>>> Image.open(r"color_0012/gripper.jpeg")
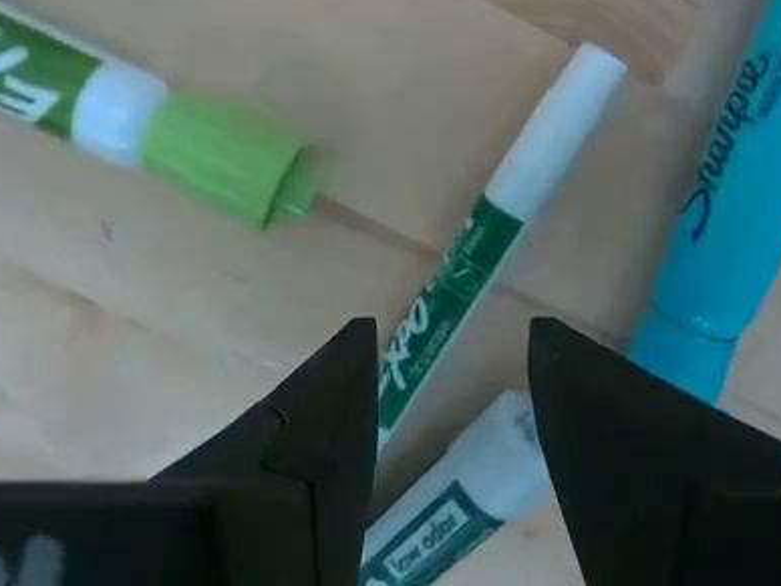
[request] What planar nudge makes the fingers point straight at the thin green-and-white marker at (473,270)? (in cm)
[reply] 0.4cm right, 0.8cm up
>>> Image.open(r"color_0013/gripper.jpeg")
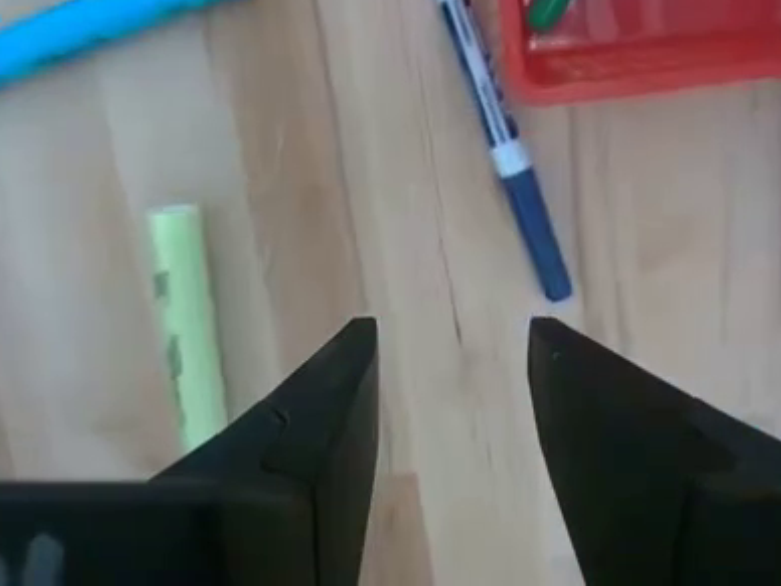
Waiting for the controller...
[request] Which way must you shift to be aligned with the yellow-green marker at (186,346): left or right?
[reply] left
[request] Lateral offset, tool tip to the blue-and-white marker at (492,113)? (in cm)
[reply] 2.2cm right
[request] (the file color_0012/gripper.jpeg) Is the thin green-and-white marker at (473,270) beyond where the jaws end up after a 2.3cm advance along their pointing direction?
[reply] no
